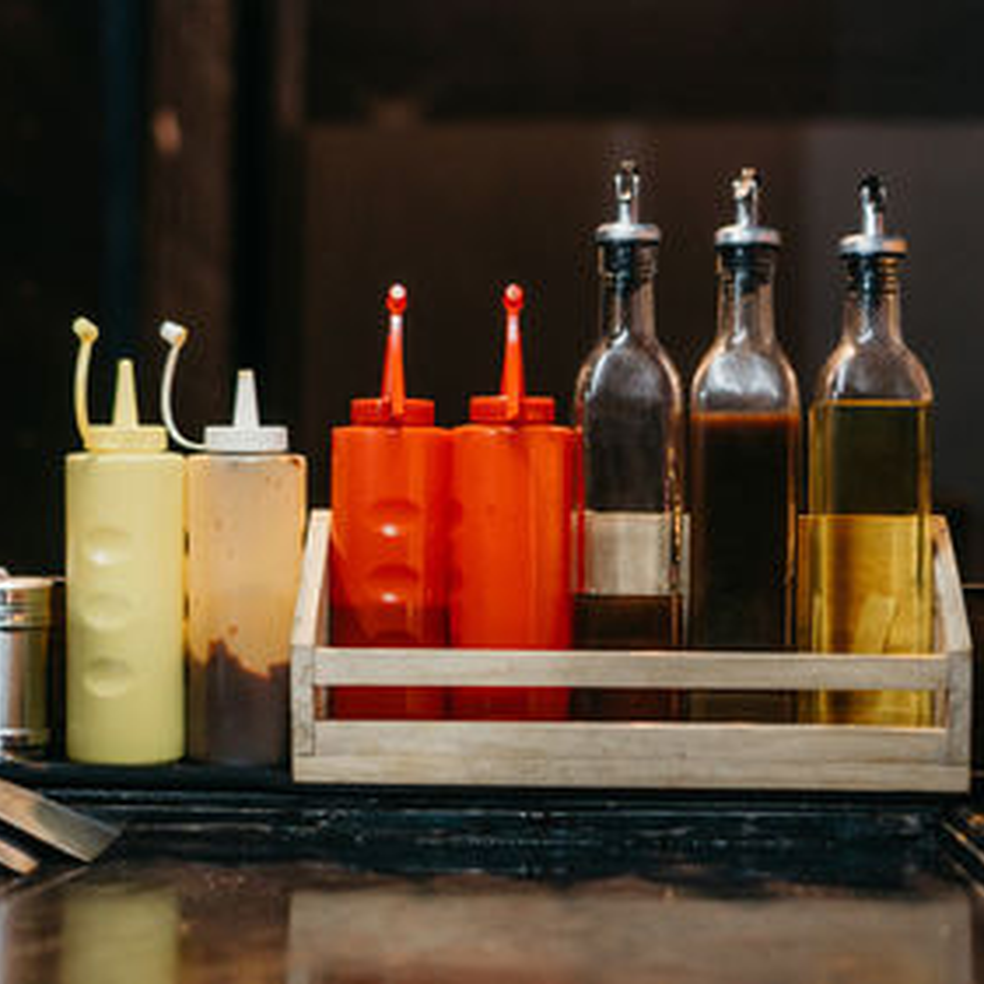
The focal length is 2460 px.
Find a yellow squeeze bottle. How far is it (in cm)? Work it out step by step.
Location: (124, 583)
Endpoints: (85, 320), (131, 765)
Size in the image = sqrt((131 - 85)^2 + (765 - 320)^2) = 447 px
Actual size ≈ 24.4 cm
Distance from the camera = focal length * actual size / size in the image = 2460 * 24.4 / 447 = 134.3 cm
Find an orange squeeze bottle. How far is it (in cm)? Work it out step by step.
Location: (513, 534)
Endpoints: (509, 719), (520, 288)
Size in the image = sqrt((520 - 509)^2 + (719 - 288)^2) = 431 px
Actual size ≈ 23.0 cm
Distance from the camera = focal length * actual size / size in the image = 2460 * 23.0 / 431 = 131.3 cm
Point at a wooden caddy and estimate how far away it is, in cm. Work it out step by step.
Location: (628, 737)
Endpoints: (292, 709), (964, 716)
Size in the image = sqrt((964 - 292)^2 + (716 - 709)^2) = 672 px
Actual size ≈ 34.5 cm
Distance from the camera = focal length * actual size / size in the image = 2460 * 34.5 / 672 = 126.3 cm
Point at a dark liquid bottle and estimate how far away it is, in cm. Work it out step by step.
Location: (628, 470)
Endpoints: (628, 162), (628, 716)
Size in the image = 716 - 162 = 554 px
Actual size ≈ 29.9 cm
Distance from the camera = focal length * actual size / size in the image = 2460 * 29.9 / 554 = 132.8 cm
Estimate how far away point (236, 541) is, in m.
1.328
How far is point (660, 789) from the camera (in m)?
1.273
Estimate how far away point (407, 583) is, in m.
1.324
